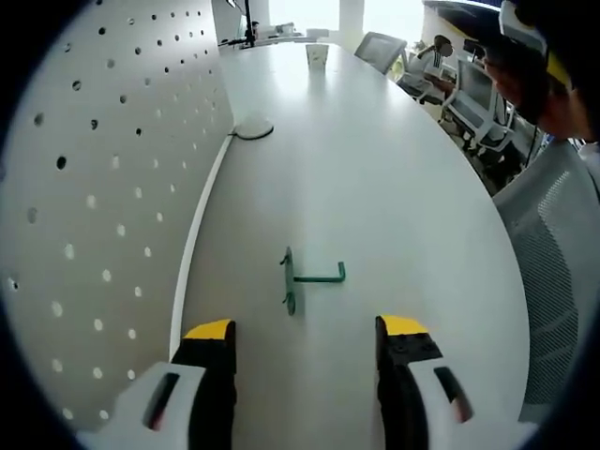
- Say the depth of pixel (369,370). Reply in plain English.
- 101 mm, roughly.
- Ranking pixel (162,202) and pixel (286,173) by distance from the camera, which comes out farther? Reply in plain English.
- I'd go with pixel (286,173).
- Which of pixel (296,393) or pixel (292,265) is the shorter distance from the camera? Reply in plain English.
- Should be pixel (296,393).
